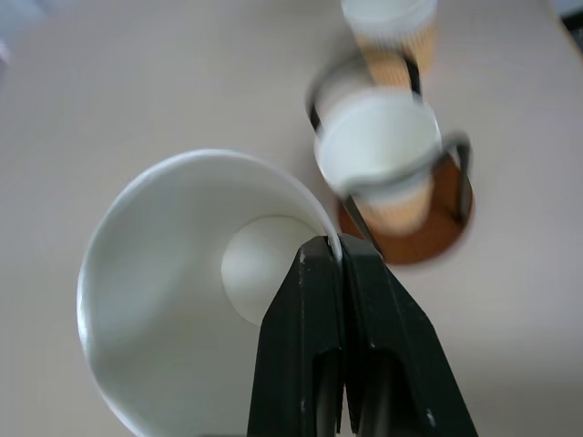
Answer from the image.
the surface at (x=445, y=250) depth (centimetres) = 26.0
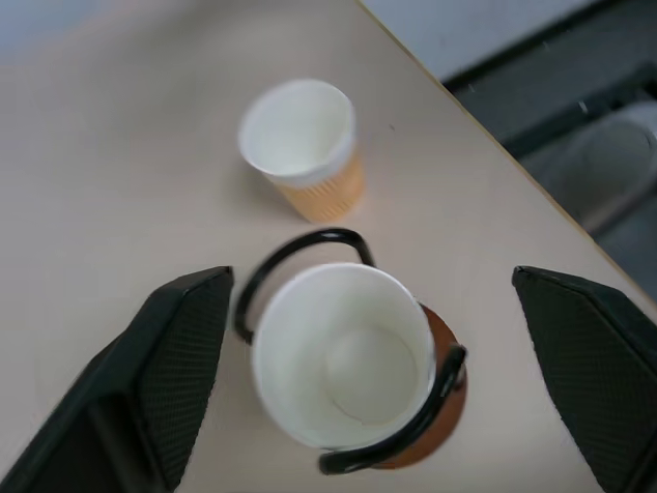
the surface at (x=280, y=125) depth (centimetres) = 26.4
